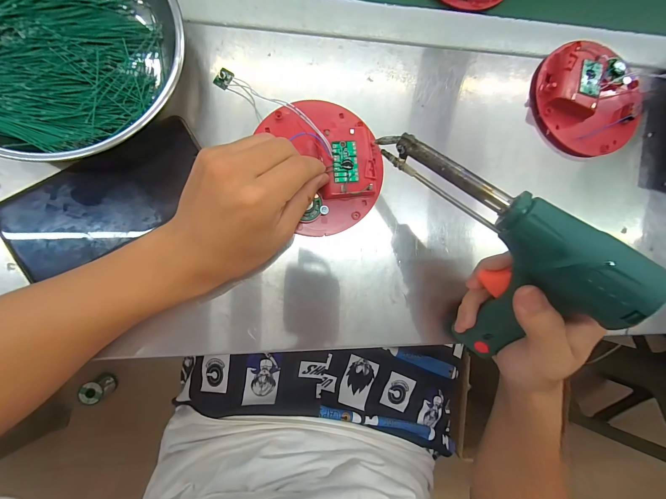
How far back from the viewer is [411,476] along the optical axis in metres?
0.35

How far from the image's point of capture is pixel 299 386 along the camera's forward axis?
0.36 m

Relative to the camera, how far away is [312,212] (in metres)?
0.25

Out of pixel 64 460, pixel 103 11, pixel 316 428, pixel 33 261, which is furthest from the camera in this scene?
pixel 64 460

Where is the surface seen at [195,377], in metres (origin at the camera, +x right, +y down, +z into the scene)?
(-0.175, 0.162, 0.355)

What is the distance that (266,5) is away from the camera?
0.863 ft

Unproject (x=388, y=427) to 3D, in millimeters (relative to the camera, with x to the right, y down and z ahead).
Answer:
(73, 232, 364)

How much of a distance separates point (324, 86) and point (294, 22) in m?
0.07

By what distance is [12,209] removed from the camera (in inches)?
8.57

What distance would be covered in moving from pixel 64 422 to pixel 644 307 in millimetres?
1374

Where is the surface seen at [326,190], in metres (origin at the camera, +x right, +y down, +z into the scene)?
(-0.005, -0.051, 0.242)

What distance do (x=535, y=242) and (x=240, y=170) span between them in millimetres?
182

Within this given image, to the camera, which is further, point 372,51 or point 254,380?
point 254,380

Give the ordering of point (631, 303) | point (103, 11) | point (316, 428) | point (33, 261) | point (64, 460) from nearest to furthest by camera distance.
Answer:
point (631, 303) → point (33, 261) → point (103, 11) → point (316, 428) → point (64, 460)

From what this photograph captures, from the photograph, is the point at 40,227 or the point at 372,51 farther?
the point at 372,51

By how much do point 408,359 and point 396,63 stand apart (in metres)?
0.36

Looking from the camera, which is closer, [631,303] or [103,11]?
[631,303]

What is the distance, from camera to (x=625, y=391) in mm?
1042

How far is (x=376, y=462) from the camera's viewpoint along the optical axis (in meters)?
0.32

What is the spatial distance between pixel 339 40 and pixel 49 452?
135.2 cm

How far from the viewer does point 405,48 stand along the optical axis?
0.28 m

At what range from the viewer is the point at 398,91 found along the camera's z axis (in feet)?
0.90

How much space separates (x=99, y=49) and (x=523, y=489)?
55.0 cm
